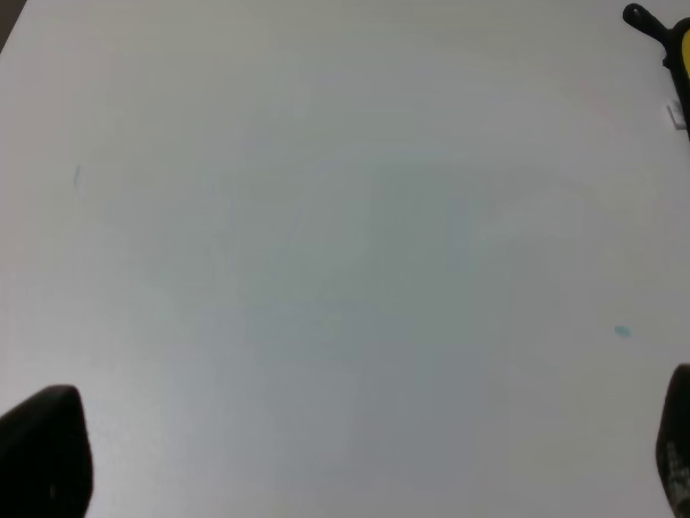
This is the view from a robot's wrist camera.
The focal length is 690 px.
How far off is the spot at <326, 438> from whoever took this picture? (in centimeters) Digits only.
33.9
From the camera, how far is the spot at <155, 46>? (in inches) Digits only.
18.5
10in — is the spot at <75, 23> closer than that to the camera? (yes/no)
No
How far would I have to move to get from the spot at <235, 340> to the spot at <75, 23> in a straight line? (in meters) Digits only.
0.267
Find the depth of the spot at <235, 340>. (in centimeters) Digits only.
36.3
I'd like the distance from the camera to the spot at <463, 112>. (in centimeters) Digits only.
45.5
